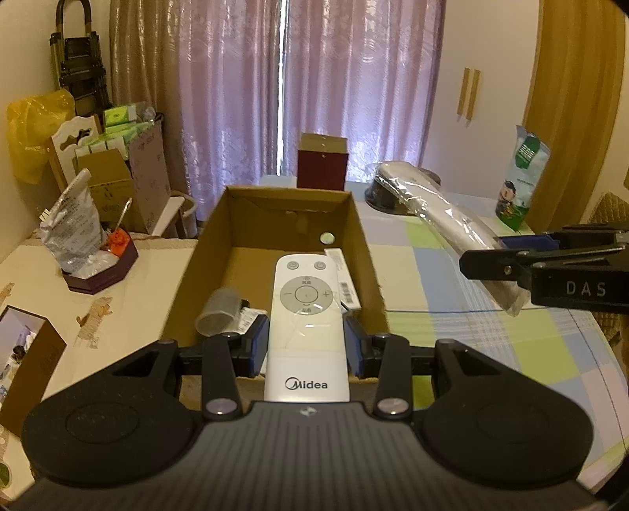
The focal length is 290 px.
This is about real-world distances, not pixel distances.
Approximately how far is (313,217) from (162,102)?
1.501m

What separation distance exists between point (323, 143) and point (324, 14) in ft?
3.556

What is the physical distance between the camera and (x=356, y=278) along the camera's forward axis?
0.400 m

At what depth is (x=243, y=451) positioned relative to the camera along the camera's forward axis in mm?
46

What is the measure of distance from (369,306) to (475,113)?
105.5cm

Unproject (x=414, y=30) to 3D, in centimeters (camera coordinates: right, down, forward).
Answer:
(55.0, -113.6, 112.3)

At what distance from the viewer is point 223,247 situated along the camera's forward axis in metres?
0.471

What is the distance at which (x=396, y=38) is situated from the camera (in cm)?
116.8

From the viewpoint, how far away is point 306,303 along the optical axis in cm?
16.4

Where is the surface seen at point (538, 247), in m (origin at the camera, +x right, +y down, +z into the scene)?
(0.159, -0.002, 0.155)

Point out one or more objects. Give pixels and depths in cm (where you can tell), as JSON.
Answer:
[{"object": "cardboard box", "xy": [366, 252], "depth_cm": 36.1}, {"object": "Midea remote", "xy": [305, 315], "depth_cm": 15.7}, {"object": "dark red carton", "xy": [322, 165], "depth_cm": 59.7}, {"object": "flat white packet", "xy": [344, 279]}, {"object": "curtains", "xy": [236, 98], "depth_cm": 141.3}, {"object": "small round disc", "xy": [327, 238], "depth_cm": 53.7}]

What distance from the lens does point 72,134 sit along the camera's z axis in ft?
2.980

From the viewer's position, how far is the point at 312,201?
0.483m

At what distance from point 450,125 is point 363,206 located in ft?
2.772

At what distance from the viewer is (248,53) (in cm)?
125.6

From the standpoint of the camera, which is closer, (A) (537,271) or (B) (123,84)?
(A) (537,271)
